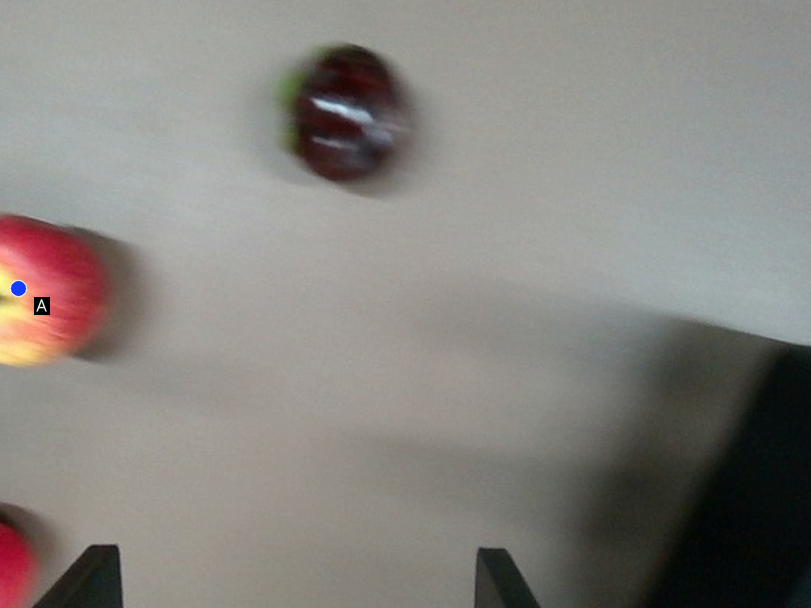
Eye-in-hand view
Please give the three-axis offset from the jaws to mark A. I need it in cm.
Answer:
left: 13.6, up: 8.1, forward: 11.9
